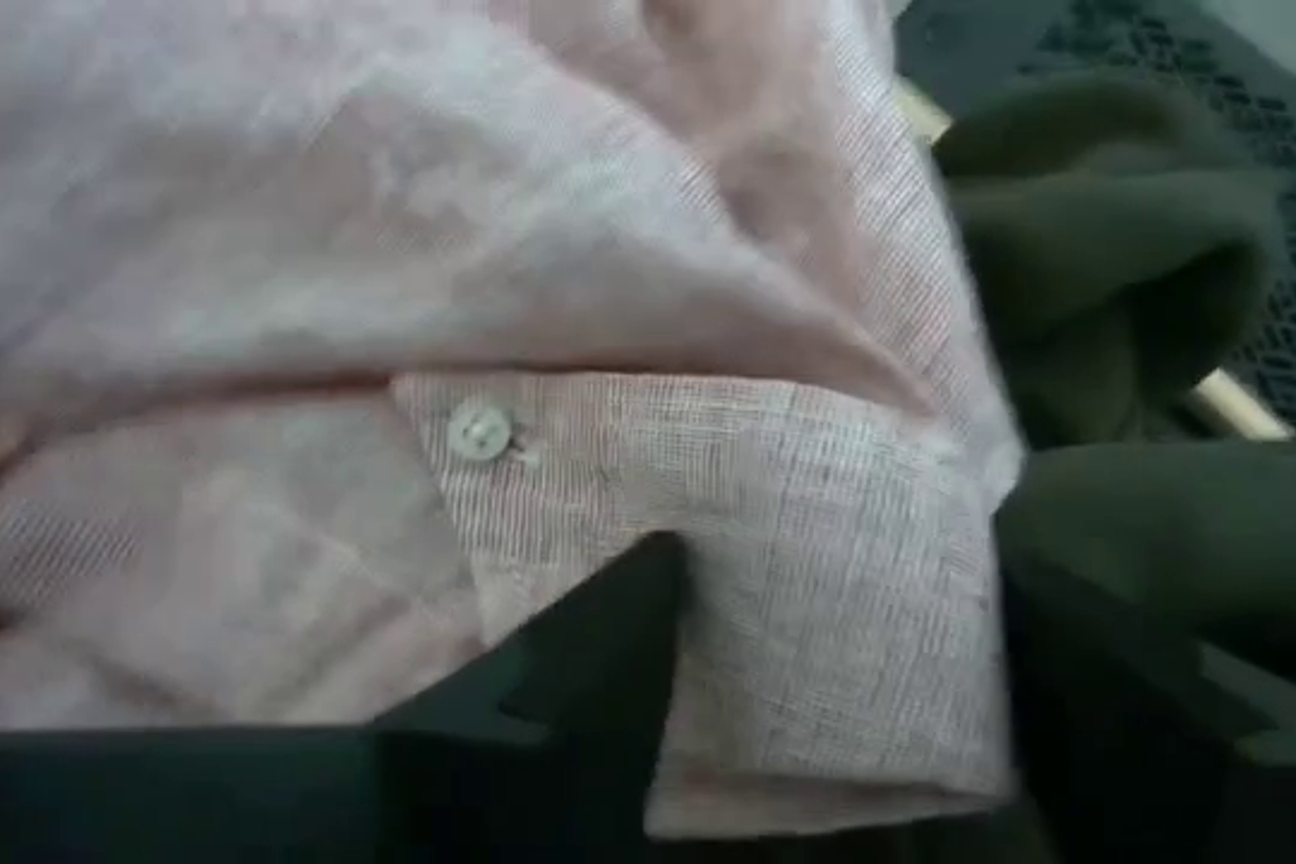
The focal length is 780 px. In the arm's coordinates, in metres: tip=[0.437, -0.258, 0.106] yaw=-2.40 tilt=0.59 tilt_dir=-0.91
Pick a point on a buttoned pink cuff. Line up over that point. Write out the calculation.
Buttoned pink cuff: pixel (714, 541)
Going straight down, the gripper lands at: (835, 570)
Gap right in the image ≈ -0.017 m
Gap up in the image ≈ 0.002 m
Image right, in the arm's axes = (cos(yaw), sin(yaw)) = (cos(-2.40), sin(-2.40)) = (-0.737, -0.675)
Image up, in the arm's axes = (-sin(yaw), cos(yaw)) = (0.675, -0.737)
Move = gap right · image right + gap up · image up = -0.017 · (-0.737, -0.675) + 0.002 · (0.675, -0.737) = (0.014, 0.010) m
New position = tip + move = (0.437, -0.258) + (0.014, 0.010) = (0.451, -0.248) m
Length of the move = √(0.014² + 0.010²) = 0.017 m
Lined up before moving (within 0.02 m)? 0.017 < 0.02, so yes
